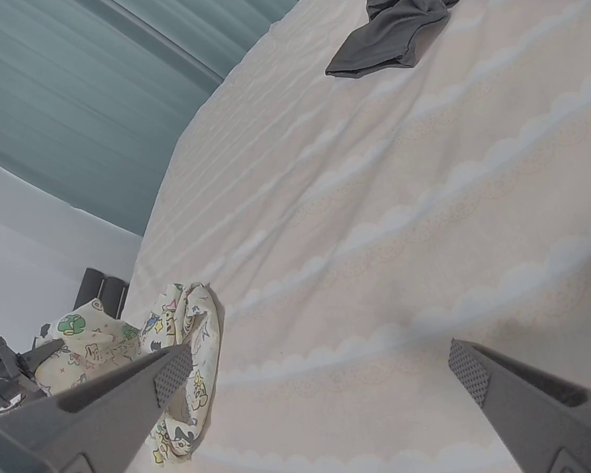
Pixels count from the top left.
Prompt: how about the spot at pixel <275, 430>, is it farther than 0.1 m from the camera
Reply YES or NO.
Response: YES.

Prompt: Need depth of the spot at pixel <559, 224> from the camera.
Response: 10.6 cm.

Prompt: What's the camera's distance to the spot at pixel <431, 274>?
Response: 15.6 cm.

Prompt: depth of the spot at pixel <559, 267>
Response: 10.2 cm.

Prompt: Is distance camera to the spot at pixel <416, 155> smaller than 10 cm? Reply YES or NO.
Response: NO.

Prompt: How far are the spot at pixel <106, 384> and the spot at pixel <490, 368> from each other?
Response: 10.3 cm.

